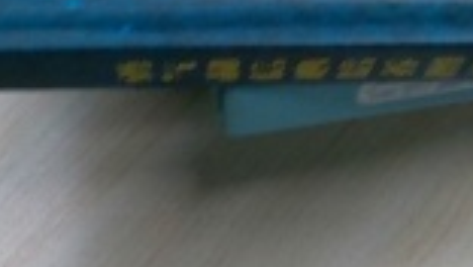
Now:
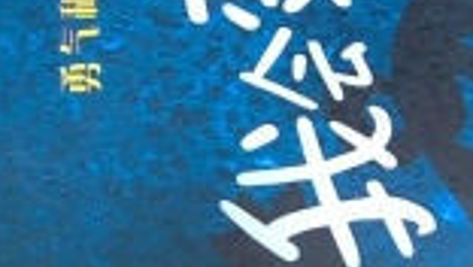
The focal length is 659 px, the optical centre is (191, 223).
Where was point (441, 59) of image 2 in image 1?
out of view
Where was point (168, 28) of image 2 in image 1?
out of view
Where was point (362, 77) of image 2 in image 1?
out of view
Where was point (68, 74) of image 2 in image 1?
out of view
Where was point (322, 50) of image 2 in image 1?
out of view
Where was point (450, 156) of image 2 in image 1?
out of view
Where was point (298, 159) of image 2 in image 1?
out of view
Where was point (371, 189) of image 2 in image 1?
out of view
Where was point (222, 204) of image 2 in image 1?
out of view
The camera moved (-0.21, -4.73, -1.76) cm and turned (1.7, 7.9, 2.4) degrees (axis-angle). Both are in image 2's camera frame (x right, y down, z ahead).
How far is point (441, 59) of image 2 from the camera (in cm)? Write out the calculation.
Same point in image 1: out of view, so can't triangulate
Depth by eye ≈ 11.9 cm
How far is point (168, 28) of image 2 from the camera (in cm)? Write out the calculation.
Same point in image 1: out of view, so can't triangulate
Depth by eye ≈ 11.8 cm
